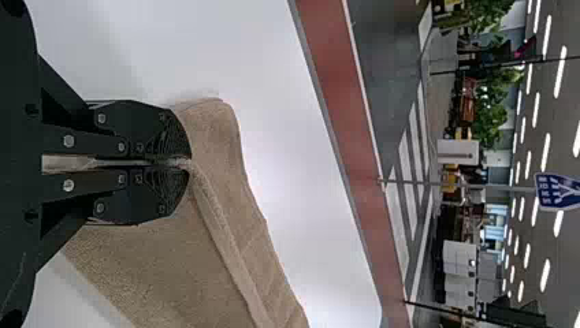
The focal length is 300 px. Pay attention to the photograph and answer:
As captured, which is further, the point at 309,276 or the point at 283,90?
the point at 309,276

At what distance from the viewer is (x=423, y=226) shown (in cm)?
681.8

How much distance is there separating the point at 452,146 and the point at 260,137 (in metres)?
7.948

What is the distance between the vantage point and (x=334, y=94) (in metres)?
2.549

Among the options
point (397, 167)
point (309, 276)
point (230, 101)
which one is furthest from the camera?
point (397, 167)

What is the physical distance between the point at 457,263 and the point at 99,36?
9390 mm

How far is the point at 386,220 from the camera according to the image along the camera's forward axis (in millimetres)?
4101

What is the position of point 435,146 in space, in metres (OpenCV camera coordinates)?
(3.707, -0.405, 7.515)

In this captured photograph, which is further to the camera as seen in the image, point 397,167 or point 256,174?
point 397,167

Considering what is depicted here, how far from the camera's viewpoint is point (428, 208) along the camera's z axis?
7388 mm

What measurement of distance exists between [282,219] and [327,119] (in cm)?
204.2

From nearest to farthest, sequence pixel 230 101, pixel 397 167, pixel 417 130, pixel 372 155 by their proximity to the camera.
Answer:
pixel 230 101 < pixel 372 155 < pixel 397 167 < pixel 417 130

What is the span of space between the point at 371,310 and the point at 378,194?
2.990 m

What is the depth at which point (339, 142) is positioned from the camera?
2.663 metres

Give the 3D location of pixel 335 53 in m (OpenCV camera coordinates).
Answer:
(0.395, -0.942, 2.555)

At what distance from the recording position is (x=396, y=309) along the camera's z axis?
4.743 m

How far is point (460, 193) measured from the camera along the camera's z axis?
8.670 metres

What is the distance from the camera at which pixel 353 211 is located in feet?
9.763

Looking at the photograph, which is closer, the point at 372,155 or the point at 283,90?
the point at 283,90

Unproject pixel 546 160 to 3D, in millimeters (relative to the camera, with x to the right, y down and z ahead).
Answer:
(6843, -59, 7824)

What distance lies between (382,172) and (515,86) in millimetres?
11291

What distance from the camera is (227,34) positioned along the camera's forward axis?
0.357 meters

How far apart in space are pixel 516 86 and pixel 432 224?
7.711 metres
